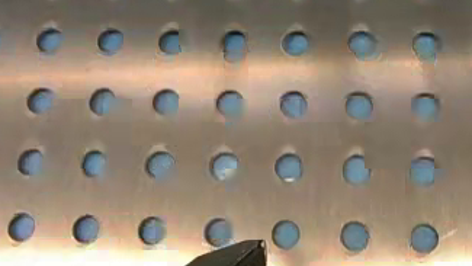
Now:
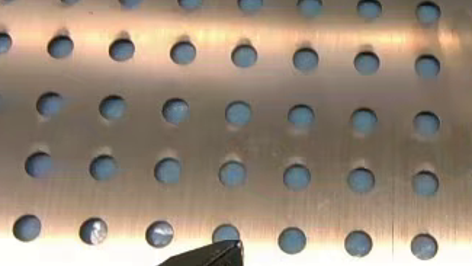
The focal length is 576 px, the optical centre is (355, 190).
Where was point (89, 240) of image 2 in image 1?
out of view
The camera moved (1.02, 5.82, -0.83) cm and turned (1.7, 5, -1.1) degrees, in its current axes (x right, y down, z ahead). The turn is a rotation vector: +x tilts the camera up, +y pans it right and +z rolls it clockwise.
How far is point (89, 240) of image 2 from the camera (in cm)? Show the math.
Same point in image 1: out of view, so can't triangulate
Depth by eye: about 15.6 cm
